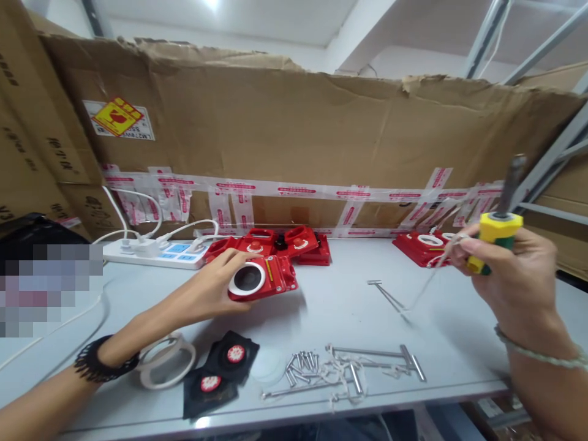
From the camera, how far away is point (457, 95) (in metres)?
0.327

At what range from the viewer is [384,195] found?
45.1cm

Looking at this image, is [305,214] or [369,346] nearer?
[369,346]

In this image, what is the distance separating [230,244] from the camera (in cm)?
43.2

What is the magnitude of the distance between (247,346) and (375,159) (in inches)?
18.44

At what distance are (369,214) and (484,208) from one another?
1.151 feet

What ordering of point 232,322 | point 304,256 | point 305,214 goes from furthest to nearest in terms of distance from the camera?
point 305,214
point 304,256
point 232,322

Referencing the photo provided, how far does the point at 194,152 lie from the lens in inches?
15.35

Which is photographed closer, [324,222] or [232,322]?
[232,322]

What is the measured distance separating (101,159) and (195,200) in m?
0.193

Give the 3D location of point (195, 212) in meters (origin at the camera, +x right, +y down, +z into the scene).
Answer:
(-0.236, -0.025, 0.481)

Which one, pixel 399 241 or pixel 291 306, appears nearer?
pixel 291 306

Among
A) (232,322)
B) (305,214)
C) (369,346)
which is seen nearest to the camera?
(369,346)

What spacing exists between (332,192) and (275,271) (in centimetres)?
26.3

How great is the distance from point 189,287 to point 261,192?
0.277 metres

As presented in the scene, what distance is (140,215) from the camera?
485 millimetres

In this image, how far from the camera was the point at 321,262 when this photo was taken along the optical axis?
16.92 inches

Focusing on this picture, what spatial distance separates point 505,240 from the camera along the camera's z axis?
0.143 metres

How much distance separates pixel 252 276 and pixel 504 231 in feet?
0.874

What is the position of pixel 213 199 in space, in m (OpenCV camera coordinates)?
(-0.181, -0.064, 0.450)

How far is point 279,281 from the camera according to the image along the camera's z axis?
0.270 metres

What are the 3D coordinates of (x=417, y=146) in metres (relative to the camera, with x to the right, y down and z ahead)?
(0.257, -0.202, 0.383)

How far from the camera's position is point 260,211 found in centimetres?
48.0
